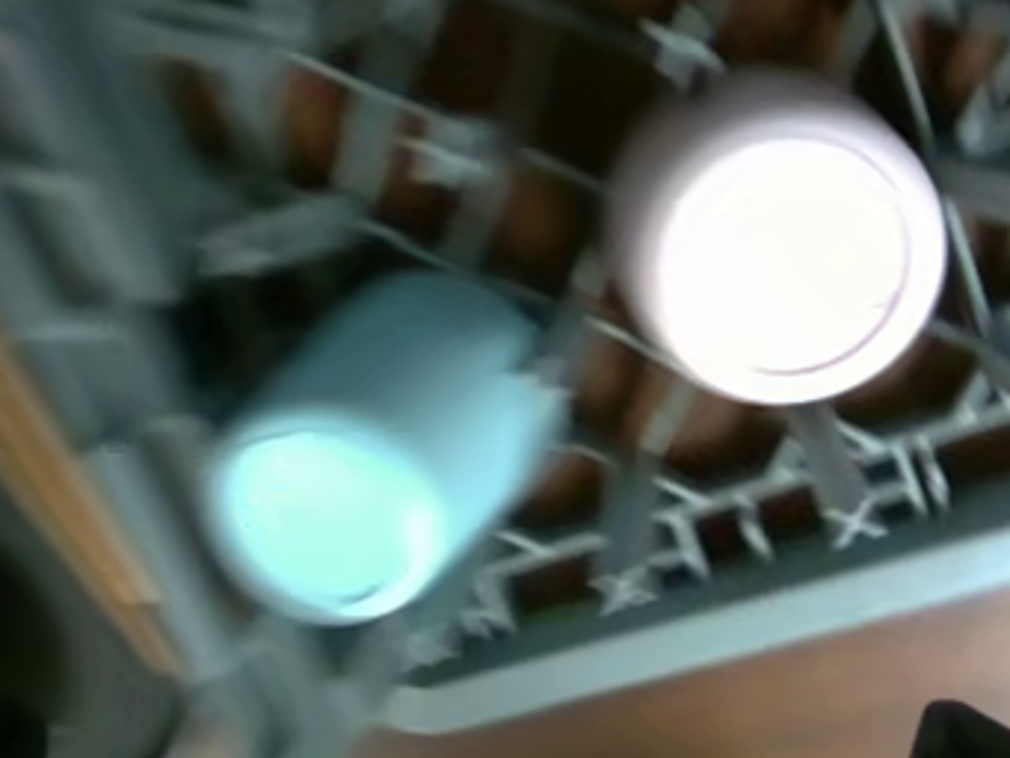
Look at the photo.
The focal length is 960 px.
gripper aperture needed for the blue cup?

roughly 6.3 cm

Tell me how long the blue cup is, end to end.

roughly 10.4 cm

